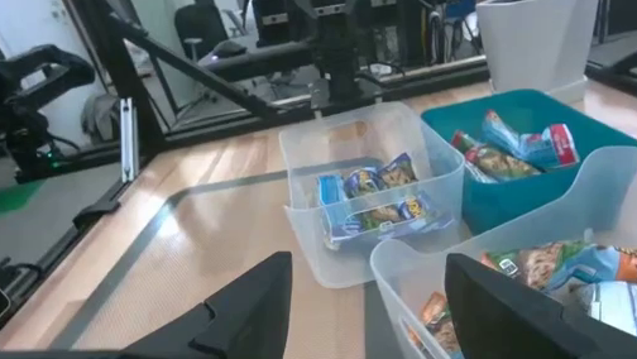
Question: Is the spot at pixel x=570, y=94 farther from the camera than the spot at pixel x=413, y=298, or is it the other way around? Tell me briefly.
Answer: the spot at pixel x=570, y=94

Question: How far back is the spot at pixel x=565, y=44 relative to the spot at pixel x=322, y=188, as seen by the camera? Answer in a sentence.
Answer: The spot at pixel x=565, y=44 is farther by 85 mm.

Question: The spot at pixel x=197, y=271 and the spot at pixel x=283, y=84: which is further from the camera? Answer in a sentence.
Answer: The farther one is the spot at pixel x=283, y=84.

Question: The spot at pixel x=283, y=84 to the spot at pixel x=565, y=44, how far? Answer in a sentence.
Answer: I'd say 525 mm.

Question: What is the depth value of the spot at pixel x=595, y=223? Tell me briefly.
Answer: Roughly 299 mm from the viewpoint.

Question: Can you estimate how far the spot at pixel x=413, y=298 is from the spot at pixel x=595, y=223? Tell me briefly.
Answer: About 155 mm, straight-line.

